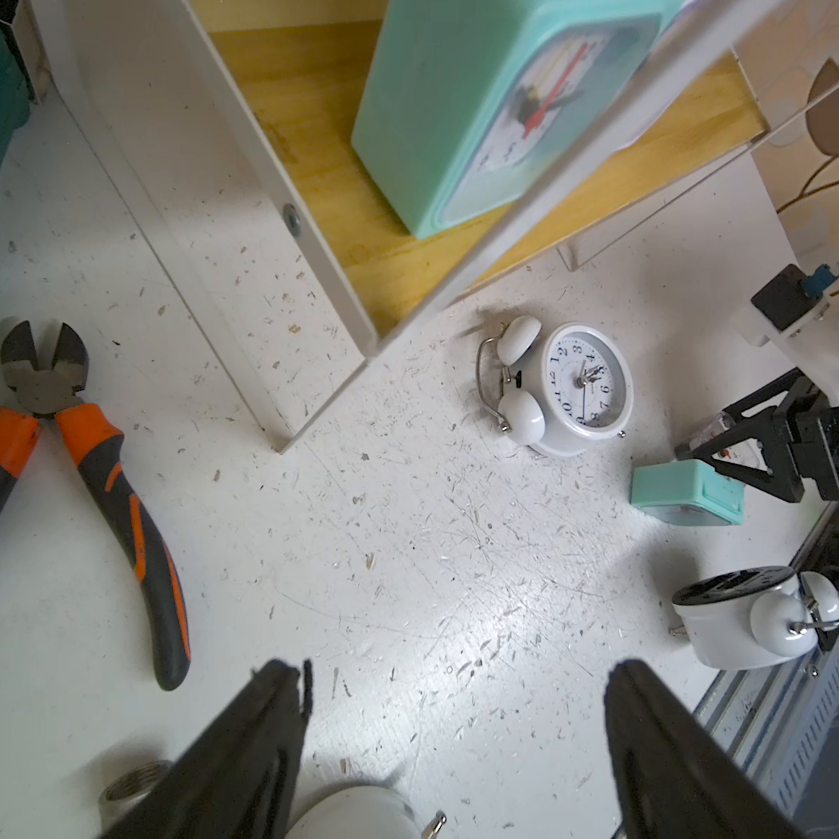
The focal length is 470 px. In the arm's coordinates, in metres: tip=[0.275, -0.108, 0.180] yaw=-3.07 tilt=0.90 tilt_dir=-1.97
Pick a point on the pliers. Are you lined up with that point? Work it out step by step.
Pliers: at (0, 447)
Spot straight below the gripper: (293, 618)
Error right in the picture ~ -0.121 m
Error up in the picture ~ 0.066 m
Picture right, in the arm's axes = (cos(yaw), sin(yaw)) = (cos(-3.07), sin(-3.07)) = (-0.997, -0.072)
Picture up, in the arm's axes = (-sin(yaw), cos(yaw)) = (0.072, -0.997)
Move = error right * picture right + error up * picture up = -0.121 * (-0.997, -0.072) + 0.066 * (0.072, -0.997) = (0.125, -0.057) m
Target = tip + move = (0.275, -0.108) + (0.125, -0.057) = (0.400, -0.165) m
Distance to move = sqrt(0.125**2 + (-0.057)**2) = 0.137 m
Lined up (within 0.02 m)? 0.137 >= 0.02, so no
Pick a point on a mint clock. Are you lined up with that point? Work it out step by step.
Mint clock: at (493, 77)
Spot straight below the gripper: (293, 618)
Error right in the picture ~ -0.013 m, ignoring height (the point only appears right of the landing spot because of the viewpoint)
Error up in the picture ~ 0.105 m
Picture right, in the arm's axes = (cos(yaw), sin(yaw)) = (cos(-3.07), sin(-3.07)) = (-0.997, -0.072)
Picture up, in the arm's axes = (-sin(yaw), cos(yaw)) = (0.072, -0.997)
Move = error right * picture right + error up * picture up = -0.013 * (-0.997, -0.072) + 0.105 * (0.072, -0.997) = (0.021, -0.104) m
Target = tip + move = (0.275, -0.108) + (0.021, -0.104) = (0.296, -0.212) m
Distance to move = sqrt(0.021**2 + (-0.104)**2) = 0.106 m
Lined up (within 0.02 m)? 0.106 >= 0.02, so no
